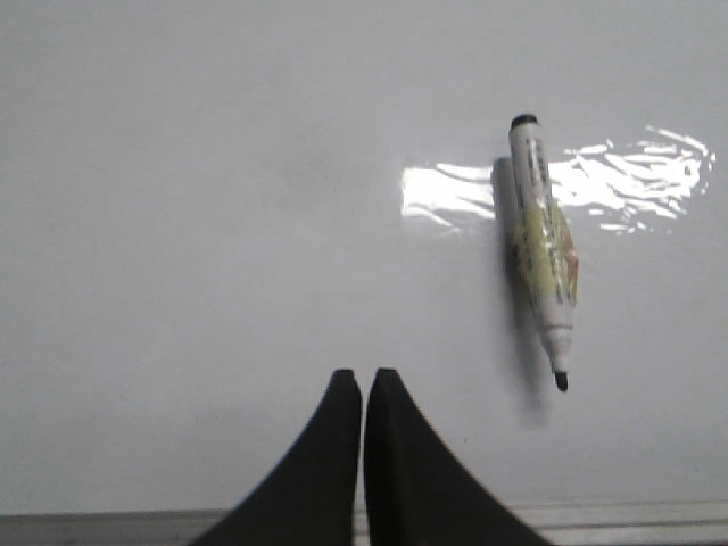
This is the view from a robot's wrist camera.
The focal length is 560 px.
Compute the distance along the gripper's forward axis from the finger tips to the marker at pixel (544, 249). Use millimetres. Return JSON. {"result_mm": 138}
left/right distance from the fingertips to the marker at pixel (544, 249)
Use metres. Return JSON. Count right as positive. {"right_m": 0.083}
